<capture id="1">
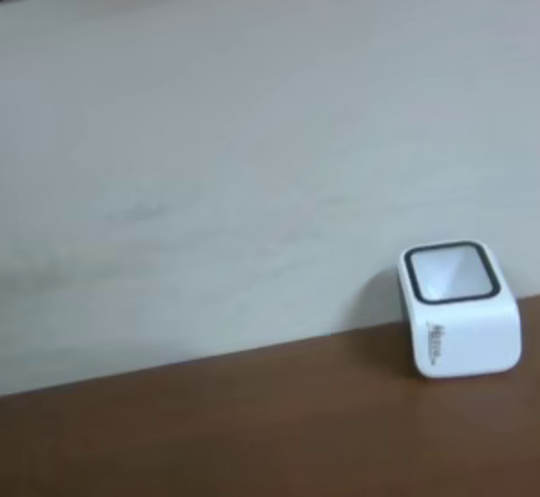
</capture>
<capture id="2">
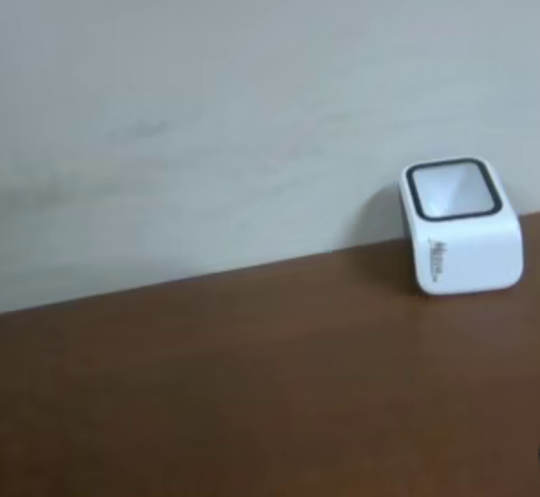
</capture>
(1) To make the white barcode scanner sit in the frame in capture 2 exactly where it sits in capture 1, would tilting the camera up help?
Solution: Yes
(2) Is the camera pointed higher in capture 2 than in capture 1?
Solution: No
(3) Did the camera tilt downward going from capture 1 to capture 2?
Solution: Yes
